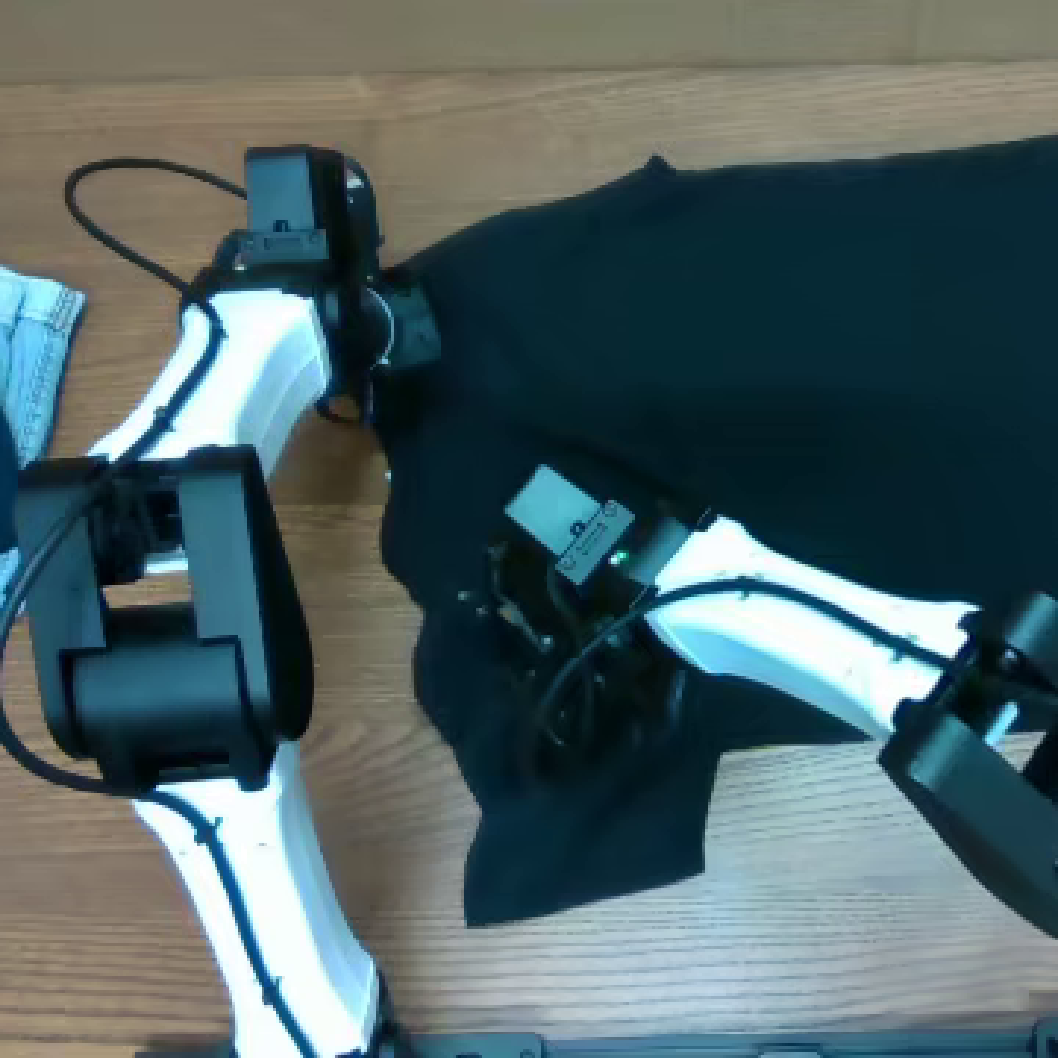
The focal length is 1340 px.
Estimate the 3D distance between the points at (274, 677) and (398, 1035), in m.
0.264
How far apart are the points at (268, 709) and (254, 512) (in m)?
0.079
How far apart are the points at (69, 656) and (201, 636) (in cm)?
5.4
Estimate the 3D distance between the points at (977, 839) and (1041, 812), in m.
0.026
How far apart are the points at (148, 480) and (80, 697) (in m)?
0.090
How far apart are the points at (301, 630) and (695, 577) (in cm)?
17.8
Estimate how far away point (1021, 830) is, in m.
0.495
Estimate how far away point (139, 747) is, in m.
0.543
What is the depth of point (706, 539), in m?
0.647
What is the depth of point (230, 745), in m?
0.543
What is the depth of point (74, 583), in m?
0.525
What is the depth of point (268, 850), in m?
0.586
